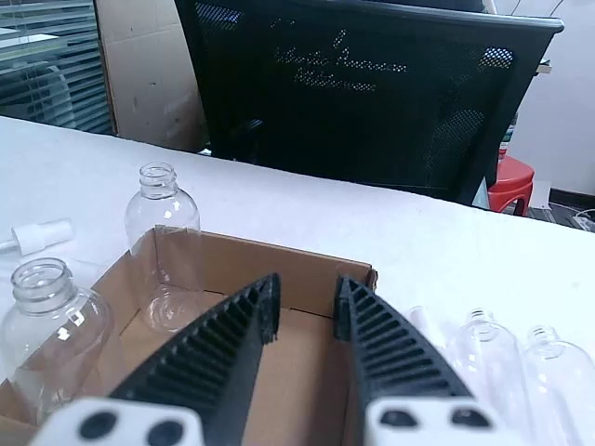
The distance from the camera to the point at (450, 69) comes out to 23 inches.
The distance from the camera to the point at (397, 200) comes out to 21 inches.
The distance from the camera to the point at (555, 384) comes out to 12 inches.
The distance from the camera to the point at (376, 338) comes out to 4 inches.
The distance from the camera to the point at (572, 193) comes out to 86 inches.
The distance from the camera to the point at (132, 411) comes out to 3 inches.
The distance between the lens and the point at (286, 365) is 12 inches.
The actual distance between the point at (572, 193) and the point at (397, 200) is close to 82 inches.
